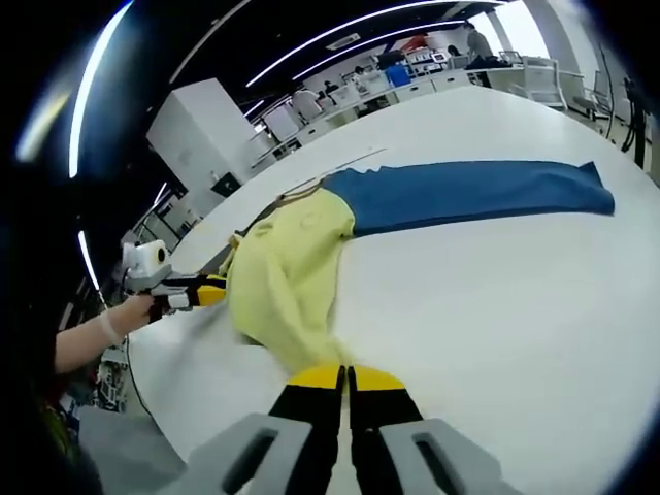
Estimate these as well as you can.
(1) What's the range from the camera to the point at (423, 382)?
Solution: About 105 mm
(2) How much distance separates the camera from the point at (449, 243)?
Solution: About 161 mm
(3) How far does the point at (176, 189) lie from the point of view of this shot?
Solution: About 2599 mm
(4) Of the point at (311, 128) and the point at (266, 96), which sits deeper in the scene?
Solution: The point at (266, 96)
(5) Given the point at (234, 360) and the point at (307, 147), return the one closer to the camera.
Solution: The point at (234, 360)
(6) Determine the distance from the point at (307, 147) to the point at (449, 243).
Solution: About 901 mm
